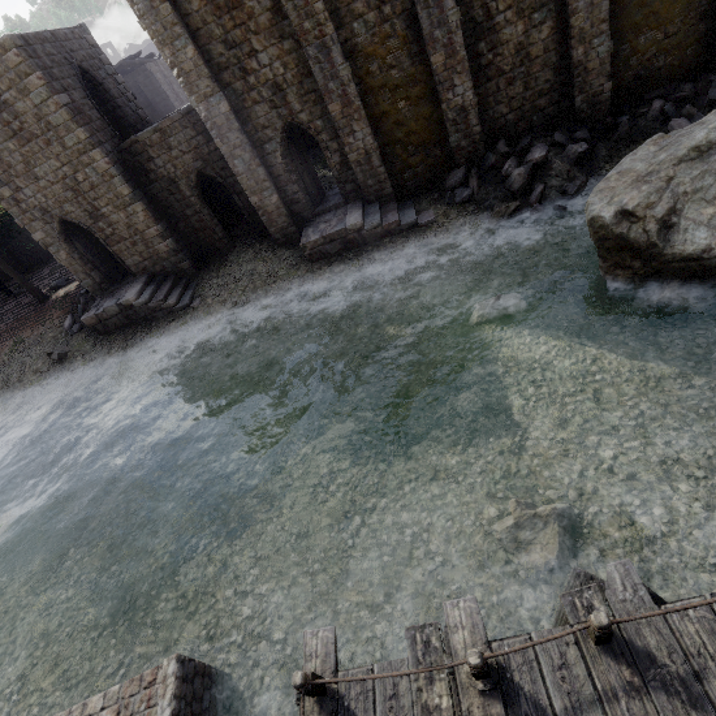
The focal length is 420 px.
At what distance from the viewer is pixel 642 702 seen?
440 cm

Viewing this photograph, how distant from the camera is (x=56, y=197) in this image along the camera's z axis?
1964cm

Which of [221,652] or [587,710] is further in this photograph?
[221,652]

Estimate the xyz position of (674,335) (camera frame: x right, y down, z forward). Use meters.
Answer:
(8.21, -0.58, 10.58)

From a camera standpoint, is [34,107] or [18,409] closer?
[34,107]

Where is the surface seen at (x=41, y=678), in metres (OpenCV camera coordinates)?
(-7.84, 7.96, 10.44)

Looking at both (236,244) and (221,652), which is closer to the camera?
(221,652)

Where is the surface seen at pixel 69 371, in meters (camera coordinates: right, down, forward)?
(-14.36, 0.69, 21.13)

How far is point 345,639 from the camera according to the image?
27.5ft

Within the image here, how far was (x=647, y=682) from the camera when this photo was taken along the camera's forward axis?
176 inches

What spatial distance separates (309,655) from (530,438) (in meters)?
6.79

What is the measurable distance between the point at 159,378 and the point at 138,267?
7176 mm

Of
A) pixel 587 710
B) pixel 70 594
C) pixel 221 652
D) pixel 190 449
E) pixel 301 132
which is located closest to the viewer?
pixel 587 710

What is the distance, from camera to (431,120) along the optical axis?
17452mm

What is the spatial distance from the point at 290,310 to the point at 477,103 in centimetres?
1128

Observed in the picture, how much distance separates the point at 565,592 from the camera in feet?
17.7

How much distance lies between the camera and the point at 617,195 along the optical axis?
10961mm

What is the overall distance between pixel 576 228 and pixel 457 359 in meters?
7.14

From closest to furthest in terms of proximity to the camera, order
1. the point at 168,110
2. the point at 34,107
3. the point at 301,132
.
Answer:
1. the point at 34,107
2. the point at 301,132
3. the point at 168,110

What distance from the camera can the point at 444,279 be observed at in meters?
15.9

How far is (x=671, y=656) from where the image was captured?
4.57 meters

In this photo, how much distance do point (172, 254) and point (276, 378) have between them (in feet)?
34.8

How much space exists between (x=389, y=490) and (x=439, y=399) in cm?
308
